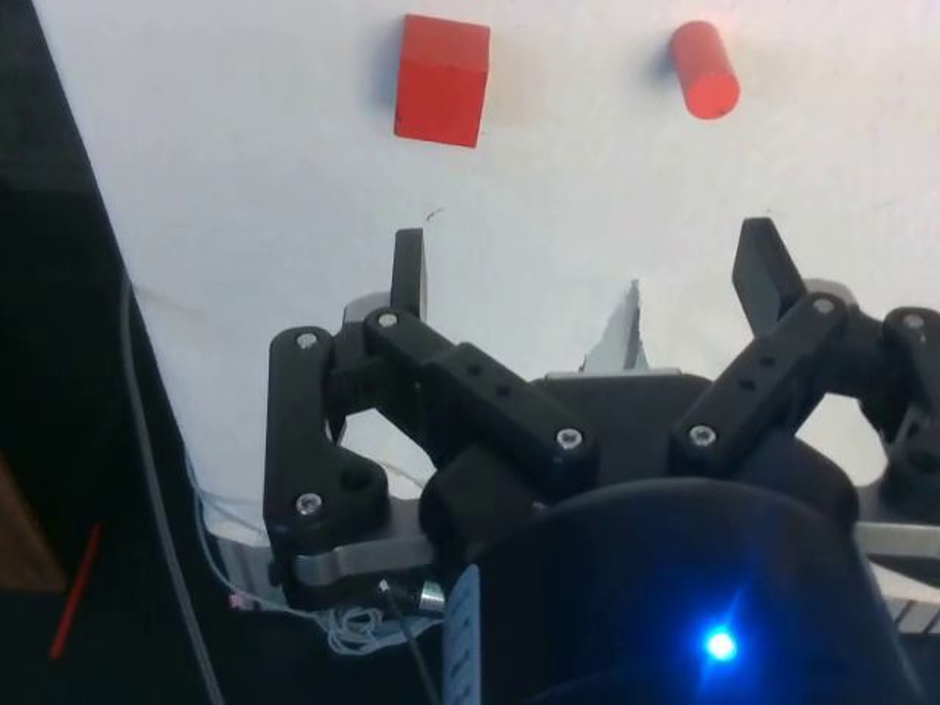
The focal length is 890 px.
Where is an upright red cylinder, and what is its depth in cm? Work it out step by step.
Position in the image: (704, 69)
Edge pixels: (679, 79), (728, 61)
Size in pixels = √((728 - 679)² + (79 - 61)²) = 52 px
Physical size ≈ 2.7 cm
Distance from the camera = focal length × physical size / size in pixels = 890 × 2.7 / 52 = 46.2 cm
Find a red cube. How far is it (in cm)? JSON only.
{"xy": [442, 99], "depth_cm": 49.8}
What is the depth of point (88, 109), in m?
0.570
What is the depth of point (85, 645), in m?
0.991
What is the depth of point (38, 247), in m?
1.369
